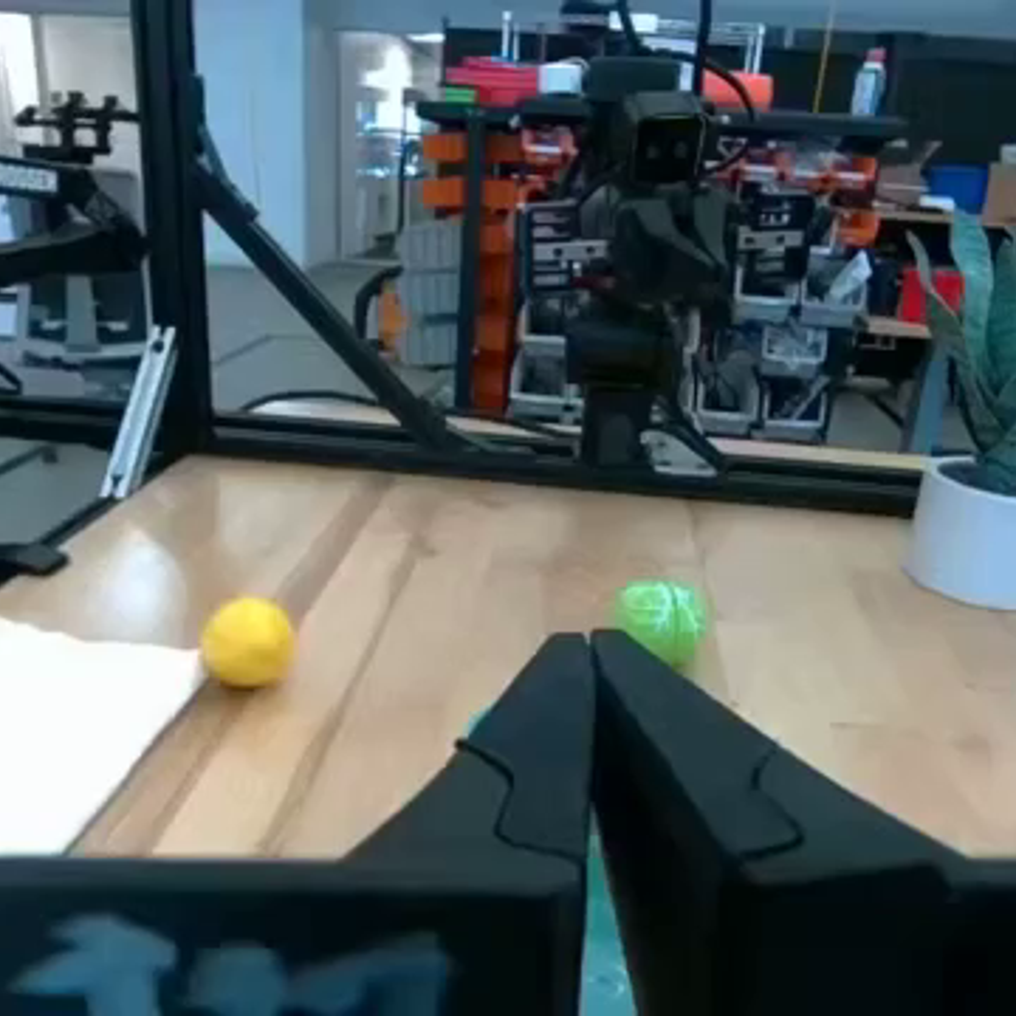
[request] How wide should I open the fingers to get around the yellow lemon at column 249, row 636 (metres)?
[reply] I'd estimate 0.040 meters.
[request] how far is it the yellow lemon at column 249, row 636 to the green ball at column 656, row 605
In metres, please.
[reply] approx 0.190 meters
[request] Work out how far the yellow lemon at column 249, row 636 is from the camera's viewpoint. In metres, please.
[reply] Depth: 0.405 meters.
